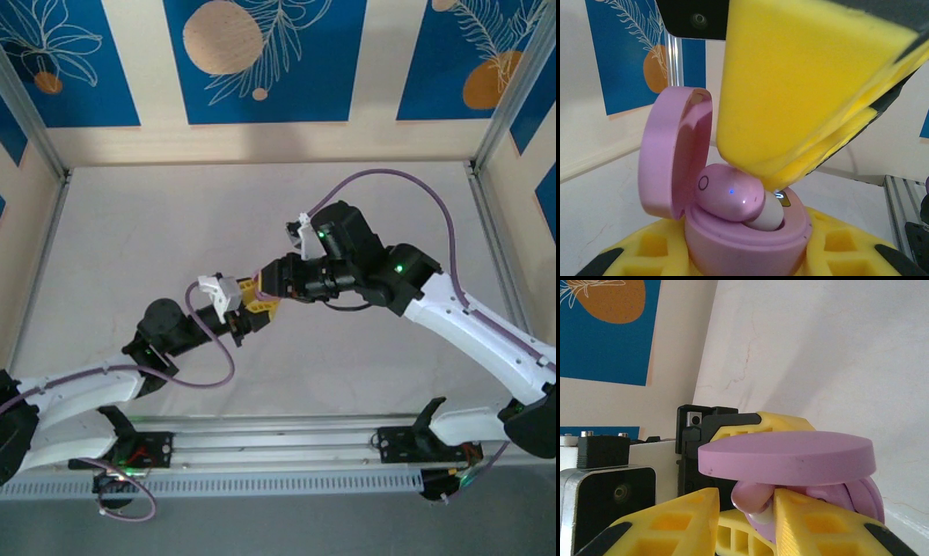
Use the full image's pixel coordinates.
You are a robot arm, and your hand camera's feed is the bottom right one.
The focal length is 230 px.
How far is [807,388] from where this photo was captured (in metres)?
0.393

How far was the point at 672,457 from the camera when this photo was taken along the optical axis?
0.501 ft

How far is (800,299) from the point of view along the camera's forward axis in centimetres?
40.7

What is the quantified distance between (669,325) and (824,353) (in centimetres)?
44.7

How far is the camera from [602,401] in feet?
1.923

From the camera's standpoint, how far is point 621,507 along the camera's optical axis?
10.7 cm

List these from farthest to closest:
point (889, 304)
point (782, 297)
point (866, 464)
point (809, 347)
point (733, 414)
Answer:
point (782, 297) > point (809, 347) > point (889, 304) > point (733, 414) > point (866, 464)

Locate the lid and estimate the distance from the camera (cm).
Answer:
(788, 458), 5.6 cm

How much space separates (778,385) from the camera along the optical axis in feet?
1.447

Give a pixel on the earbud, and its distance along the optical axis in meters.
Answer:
(753, 495), 0.083 meters

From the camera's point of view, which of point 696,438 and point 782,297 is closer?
point 696,438

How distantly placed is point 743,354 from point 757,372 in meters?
0.067

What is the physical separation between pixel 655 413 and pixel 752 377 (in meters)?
0.355

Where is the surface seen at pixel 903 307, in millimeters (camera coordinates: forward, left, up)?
(288, -206, 142)

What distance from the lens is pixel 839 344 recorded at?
1.148ft

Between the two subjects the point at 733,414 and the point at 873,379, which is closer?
the point at 733,414

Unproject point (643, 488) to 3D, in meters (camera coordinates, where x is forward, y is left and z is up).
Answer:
(0.118, 0.052, -0.037)

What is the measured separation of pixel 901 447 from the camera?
28.6 cm

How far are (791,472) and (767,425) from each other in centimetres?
5.5
